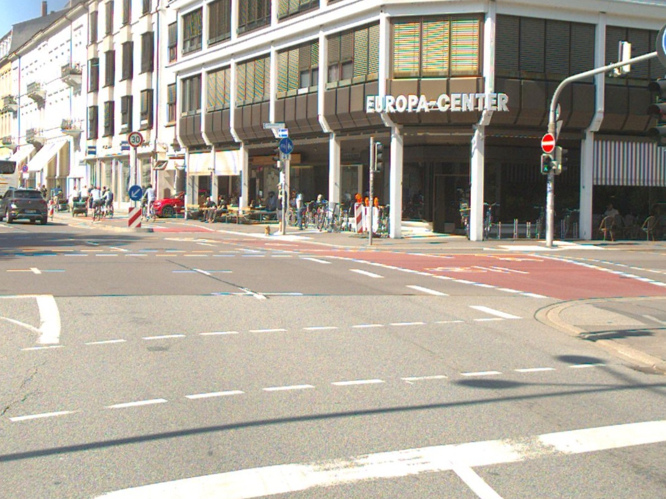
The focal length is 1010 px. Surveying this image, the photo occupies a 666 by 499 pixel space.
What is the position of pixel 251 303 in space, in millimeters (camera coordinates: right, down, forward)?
(-1163, 730, 14331)

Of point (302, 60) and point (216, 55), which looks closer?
point (302, 60)

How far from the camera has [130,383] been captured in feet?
27.8

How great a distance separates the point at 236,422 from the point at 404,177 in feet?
121

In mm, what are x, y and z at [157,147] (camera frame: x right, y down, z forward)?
(-10240, -5673, 58188)

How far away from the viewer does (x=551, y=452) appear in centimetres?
676

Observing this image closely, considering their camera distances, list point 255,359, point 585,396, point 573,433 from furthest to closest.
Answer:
1. point 255,359
2. point 585,396
3. point 573,433

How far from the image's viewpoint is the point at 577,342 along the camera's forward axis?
11907 mm

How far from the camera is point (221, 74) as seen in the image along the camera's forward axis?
4905 centimetres

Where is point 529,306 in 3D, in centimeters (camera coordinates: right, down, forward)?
(295, 81, 1549)

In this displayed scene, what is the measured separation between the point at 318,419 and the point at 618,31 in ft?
106

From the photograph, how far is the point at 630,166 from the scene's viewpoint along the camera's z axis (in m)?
37.1

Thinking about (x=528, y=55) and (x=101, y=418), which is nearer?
(x=101, y=418)

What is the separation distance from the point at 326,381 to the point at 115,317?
465 centimetres

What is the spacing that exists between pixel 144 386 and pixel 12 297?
6705 mm

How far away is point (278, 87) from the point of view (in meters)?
43.2

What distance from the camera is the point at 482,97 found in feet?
111

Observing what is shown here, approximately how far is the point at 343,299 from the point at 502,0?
21.4 meters

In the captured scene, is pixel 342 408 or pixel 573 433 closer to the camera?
pixel 573 433

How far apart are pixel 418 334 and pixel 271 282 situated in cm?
558

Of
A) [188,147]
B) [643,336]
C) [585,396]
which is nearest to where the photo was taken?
[585,396]

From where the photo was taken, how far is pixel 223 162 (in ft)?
165

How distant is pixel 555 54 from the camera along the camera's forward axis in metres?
35.3
